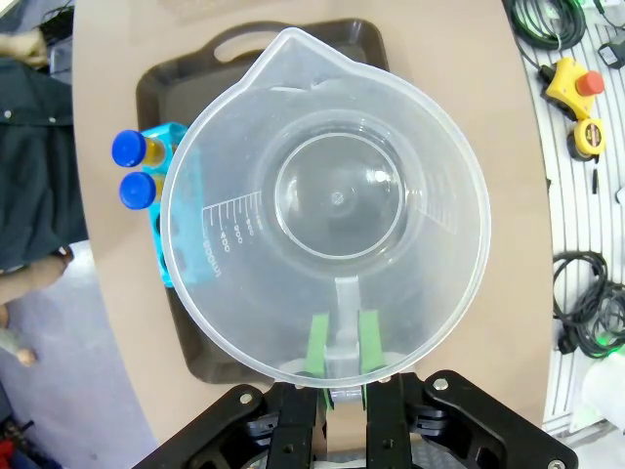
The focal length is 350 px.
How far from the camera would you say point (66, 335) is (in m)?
1.54

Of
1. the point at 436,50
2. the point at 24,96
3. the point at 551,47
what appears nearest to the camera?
the point at 436,50

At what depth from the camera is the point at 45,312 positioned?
5.029ft

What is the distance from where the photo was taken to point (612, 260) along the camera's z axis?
49.3cm

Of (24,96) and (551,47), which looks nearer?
(24,96)

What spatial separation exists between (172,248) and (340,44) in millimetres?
353

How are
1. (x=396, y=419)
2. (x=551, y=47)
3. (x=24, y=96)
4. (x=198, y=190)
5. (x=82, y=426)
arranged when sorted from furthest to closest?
(x=82, y=426)
(x=551, y=47)
(x=24, y=96)
(x=198, y=190)
(x=396, y=419)

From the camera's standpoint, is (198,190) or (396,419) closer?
(396,419)

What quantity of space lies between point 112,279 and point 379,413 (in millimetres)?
451

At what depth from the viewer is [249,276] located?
5.47 inches

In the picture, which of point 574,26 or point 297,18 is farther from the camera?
point 574,26

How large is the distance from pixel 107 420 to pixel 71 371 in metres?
0.35

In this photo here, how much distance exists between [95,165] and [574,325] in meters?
0.79

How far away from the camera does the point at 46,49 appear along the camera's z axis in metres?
1.15

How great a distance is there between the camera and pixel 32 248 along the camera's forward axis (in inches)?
18.19

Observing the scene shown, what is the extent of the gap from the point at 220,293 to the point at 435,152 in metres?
0.09

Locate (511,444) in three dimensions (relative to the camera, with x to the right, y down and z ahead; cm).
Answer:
(5.0, 5.2, 6.9)

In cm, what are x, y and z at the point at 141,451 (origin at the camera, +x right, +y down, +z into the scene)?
(-99.8, 122.3, 161.6)

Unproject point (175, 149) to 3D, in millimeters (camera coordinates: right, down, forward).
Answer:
(-145, -95, 343)

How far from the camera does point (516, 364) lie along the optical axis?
0.40 meters

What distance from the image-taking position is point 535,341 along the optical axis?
392 mm

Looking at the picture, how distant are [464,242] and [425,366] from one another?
357mm

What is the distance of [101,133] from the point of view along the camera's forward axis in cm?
40.2
